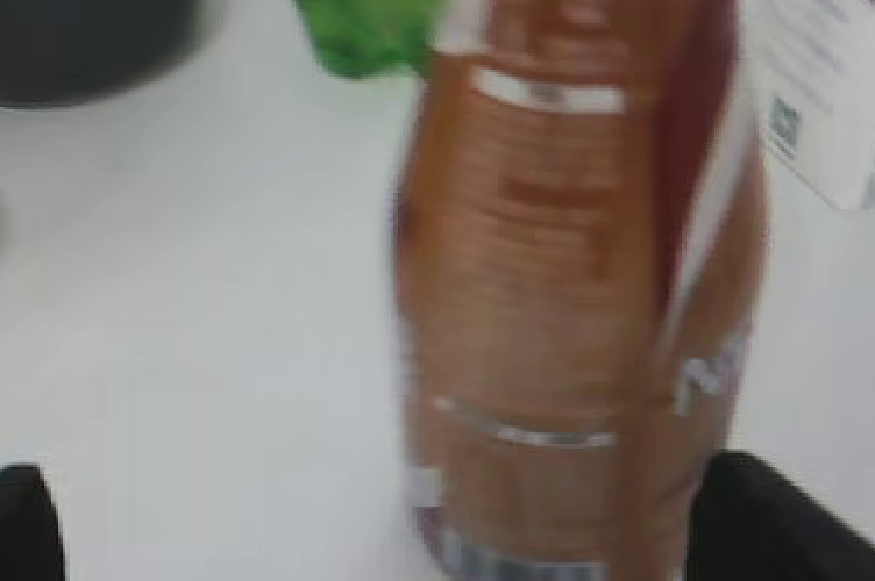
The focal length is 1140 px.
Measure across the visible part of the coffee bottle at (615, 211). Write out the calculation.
True size ≈ 4.7 cm
Edge pixels: (396, 209), (766, 213)
Size in the image = √((766 - 396)² + (213 - 209)²) = 370 px
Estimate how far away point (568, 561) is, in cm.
16.5
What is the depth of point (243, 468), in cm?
21.1
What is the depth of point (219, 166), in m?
0.28
